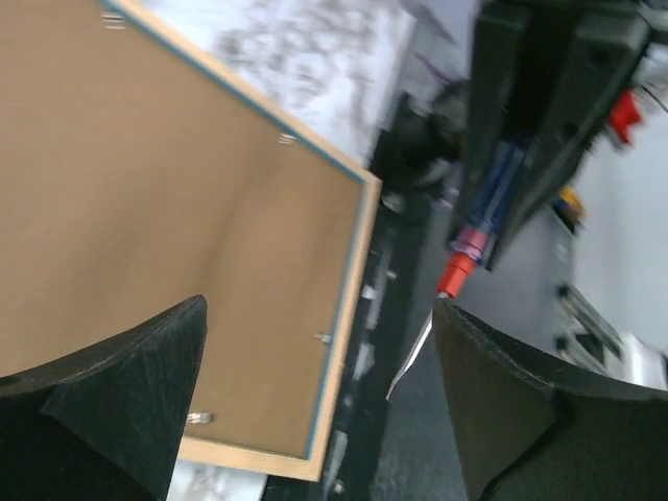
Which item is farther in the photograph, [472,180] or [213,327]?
[213,327]

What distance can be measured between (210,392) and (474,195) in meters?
0.26

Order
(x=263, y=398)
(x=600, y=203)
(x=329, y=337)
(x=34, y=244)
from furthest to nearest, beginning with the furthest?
(x=600, y=203) → (x=329, y=337) → (x=263, y=398) → (x=34, y=244)

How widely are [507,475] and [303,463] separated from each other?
32.0 centimetres

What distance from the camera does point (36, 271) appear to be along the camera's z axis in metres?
0.27

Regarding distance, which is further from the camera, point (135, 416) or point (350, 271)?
point (350, 271)

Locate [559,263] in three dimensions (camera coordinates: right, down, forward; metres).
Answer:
(0.463, 0.017, 0.845)

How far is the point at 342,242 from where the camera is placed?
0.46 metres

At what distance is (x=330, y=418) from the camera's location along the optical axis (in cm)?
41.2

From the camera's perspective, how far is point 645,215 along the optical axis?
214.8 cm

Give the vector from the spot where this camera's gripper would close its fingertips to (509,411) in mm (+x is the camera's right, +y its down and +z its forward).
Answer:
(42, 13, -66)

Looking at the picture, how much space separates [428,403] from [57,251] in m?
0.42

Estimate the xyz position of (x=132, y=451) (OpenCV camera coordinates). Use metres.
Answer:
(-0.048, 0.046, 0.095)

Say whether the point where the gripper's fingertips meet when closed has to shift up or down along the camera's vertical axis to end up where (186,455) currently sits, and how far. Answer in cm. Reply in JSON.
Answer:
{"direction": "down", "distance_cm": 13.3}

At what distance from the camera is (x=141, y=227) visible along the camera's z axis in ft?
1.07

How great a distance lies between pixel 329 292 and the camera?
1.422 ft

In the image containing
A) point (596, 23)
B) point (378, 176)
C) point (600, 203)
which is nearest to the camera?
point (596, 23)

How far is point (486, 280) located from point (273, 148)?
1.332 ft

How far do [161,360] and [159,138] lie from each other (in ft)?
0.97

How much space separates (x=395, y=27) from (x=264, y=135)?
1.163 ft

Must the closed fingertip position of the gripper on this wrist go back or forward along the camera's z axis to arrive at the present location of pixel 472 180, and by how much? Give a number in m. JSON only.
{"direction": "forward", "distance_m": 0.064}

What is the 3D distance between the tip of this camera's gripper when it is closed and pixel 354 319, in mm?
315

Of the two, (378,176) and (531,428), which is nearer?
(531,428)

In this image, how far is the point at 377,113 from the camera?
56.2 centimetres

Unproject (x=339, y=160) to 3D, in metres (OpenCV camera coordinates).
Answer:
(0.002, -0.110, 0.475)

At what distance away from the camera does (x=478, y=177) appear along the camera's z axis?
0.21 meters

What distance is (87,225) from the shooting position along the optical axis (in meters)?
0.30
